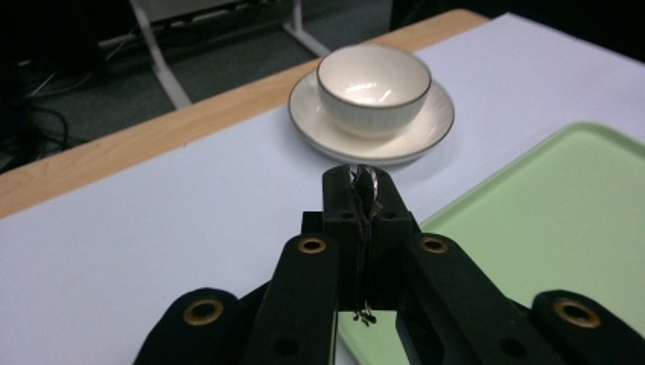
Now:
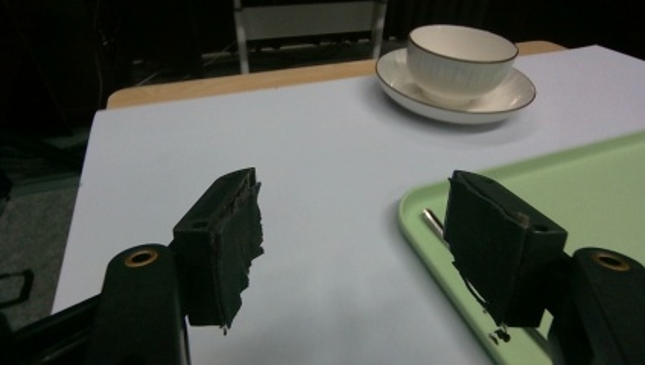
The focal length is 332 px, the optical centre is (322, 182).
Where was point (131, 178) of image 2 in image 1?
[29, 331]
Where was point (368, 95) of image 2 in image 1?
[286, 134]
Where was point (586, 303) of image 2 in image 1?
on the gripper
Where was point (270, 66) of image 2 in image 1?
[184, 44]
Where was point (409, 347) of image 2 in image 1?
out of view
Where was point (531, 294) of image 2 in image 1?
on the gripper
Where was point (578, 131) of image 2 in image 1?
[498, 140]
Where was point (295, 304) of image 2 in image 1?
out of view
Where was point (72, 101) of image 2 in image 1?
out of view
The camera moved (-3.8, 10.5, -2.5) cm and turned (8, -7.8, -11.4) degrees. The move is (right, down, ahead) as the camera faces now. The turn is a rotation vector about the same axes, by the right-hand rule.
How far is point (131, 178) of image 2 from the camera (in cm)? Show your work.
Same point in image 1: (29, 331)
Lens distortion: small
With the camera's turn undone = (29, 331) rotated by (-8, 7.8, 11.4) degrees = (61, 315)
Shift in y = 315 - 178 = 137 px
Pixels from centre = 315 - 182 = 133 px
Depth = (focal length * move down - pixels from centre * move ahead) / shift = (332 * 10.5 - 133 * (-2.5)) / 137 = (3486 - (-332.5)) / 137 = 3818.5 / 137 = 27.9 cm
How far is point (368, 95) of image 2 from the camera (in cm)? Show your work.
Same point in image 1: (286, 134)
Lens distortion: small
With the camera's turn undone = (286, 134) rotated by (-8, 7.8, 11.4) degrees = (337, 179)
Shift in y = 179 - 95 = 84 px
Pixels from centre = 179 - 182 = -3 px
Depth = (focal length * move down - pixels from centre * move ahead) / shift = (332 * 10.5 - (-3) * (-2.5)) / 84 = (3486 - 7.5) / 84 = 3478.5 / 84 = 41.4 cm
